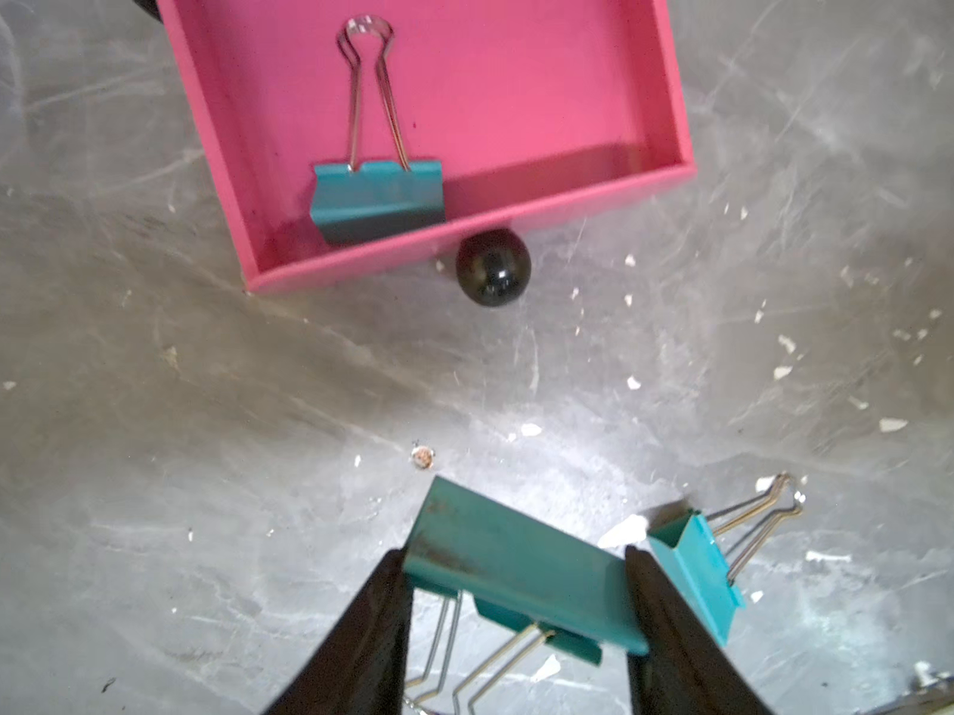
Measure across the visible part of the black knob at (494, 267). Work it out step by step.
True span ≈ 3.0 cm
Opposite edges: (456, 277), (530, 259)
Apparent span = √((530 − 456)² + (277 − 259)²) = 76 px
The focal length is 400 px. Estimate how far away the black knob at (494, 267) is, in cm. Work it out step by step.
Depth = focal length × true span ÷ apparent span = 400 × 3.0 ÷ 76 = 15.8 cm
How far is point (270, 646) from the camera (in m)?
0.176
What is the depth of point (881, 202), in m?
0.213
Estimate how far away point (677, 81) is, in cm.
15.5
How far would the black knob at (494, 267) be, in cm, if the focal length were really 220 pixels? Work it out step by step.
Depth = focal length × true span ÷ apparent span = 220 × 3.0 ÷ 76 = 8.7 cm
